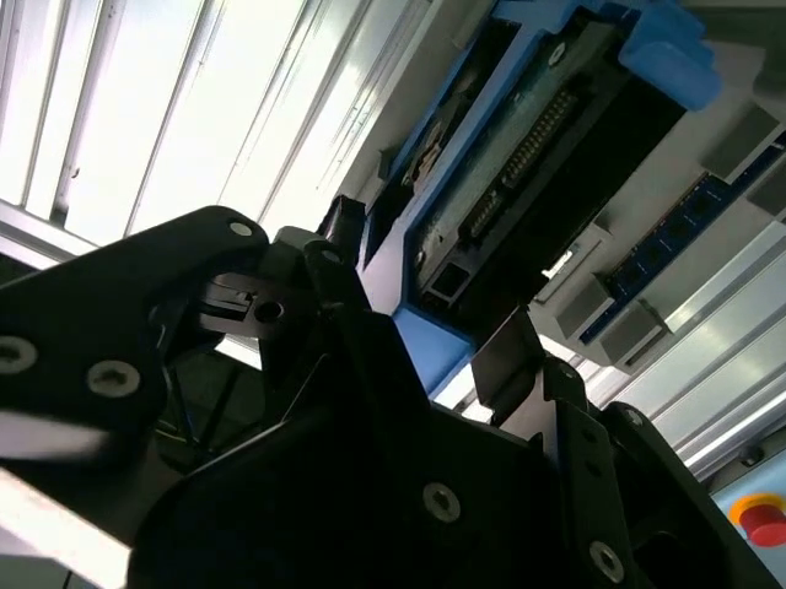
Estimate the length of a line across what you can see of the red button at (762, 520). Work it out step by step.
Real span ≈ 2.8 cm
Opposite edges: (762, 504), (762, 546)
Apparent span = 546 − 504 = 42 px
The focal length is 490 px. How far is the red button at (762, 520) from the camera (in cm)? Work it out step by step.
Depth = focal length × real span / apparent span = 490 × 2.8 / 42 = 32.7 cm
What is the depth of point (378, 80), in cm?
23.6
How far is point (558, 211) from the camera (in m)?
0.103
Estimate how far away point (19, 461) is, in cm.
5.5
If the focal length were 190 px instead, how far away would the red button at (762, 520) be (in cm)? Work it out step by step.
Depth = focal length × real span / apparent span = 190 × 2.8 / 42 = 12.7 cm
